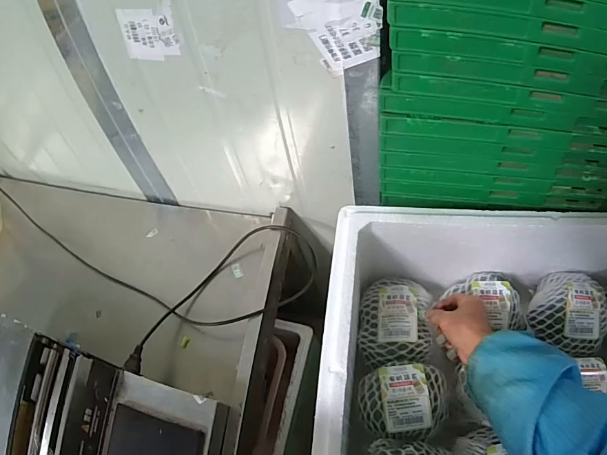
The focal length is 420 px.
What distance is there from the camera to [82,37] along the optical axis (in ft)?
1.61

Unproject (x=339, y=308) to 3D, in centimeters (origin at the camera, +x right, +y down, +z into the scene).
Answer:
(3.7, 8.9, 45.6)

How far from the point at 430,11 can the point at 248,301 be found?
49.5cm

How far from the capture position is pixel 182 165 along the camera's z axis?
699mm

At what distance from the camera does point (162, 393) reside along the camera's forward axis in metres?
0.53

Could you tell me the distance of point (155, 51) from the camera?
48.7cm

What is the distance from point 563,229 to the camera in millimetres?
480

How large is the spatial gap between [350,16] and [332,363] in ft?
1.17

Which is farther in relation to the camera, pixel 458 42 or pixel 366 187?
pixel 366 187

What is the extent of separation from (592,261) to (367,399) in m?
0.39

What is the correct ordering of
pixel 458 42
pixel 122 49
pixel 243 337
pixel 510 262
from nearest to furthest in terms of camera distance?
pixel 458 42, pixel 122 49, pixel 510 262, pixel 243 337

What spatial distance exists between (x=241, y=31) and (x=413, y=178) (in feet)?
0.92

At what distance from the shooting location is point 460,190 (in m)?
0.53

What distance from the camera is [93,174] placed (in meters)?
0.82

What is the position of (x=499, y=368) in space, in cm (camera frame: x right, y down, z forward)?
(19.6, 15.6, 39.4)

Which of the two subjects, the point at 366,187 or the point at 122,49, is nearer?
the point at 122,49

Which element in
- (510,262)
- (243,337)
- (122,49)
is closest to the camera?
(122,49)

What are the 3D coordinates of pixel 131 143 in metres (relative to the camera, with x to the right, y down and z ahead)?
(-0.302, -0.132, 0.681)

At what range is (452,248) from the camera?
536 mm

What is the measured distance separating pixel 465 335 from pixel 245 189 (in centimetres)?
43.8

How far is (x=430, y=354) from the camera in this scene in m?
0.54

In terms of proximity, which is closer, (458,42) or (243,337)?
(458,42)

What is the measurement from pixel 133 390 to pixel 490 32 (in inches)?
24.40
